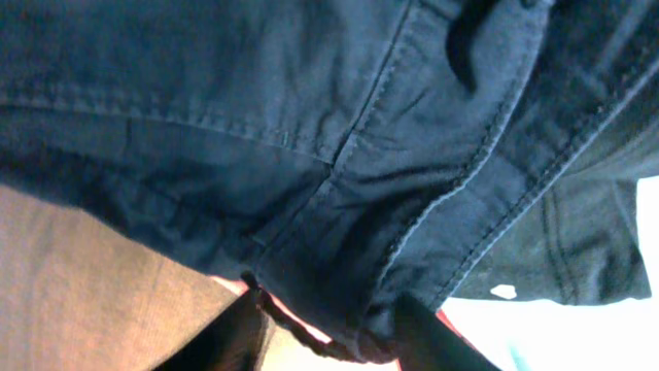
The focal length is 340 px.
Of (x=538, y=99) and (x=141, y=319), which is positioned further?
(x=141, y=319)

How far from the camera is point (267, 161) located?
12.0 centimetres

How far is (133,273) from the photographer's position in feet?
0.675

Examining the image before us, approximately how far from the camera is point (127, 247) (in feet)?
0.654

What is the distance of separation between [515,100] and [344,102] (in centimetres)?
4.8

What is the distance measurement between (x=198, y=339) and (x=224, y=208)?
68 millimetres

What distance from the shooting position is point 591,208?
112mm

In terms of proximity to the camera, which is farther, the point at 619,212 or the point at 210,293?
the point at 210,293

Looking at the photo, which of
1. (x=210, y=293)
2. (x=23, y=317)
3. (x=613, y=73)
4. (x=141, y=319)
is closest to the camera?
(x=613, y=73)

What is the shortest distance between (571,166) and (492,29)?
0.052 m

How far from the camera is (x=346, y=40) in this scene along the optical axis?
9.8cm

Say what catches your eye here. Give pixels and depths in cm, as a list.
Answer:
- darker grey-black fabric (582, 242): 11.1 cm
- shorts (257, 123): 11.5 cm

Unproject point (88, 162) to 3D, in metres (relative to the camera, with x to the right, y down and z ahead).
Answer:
(-0.097, -0.009, 0.134)

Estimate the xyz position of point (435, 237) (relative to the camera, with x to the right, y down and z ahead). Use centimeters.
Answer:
(3.6, 1.8, 11.1)

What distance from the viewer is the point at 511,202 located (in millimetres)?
103

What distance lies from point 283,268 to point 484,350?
0.091 metres

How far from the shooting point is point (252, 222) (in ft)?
0.404

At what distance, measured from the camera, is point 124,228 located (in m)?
0.132
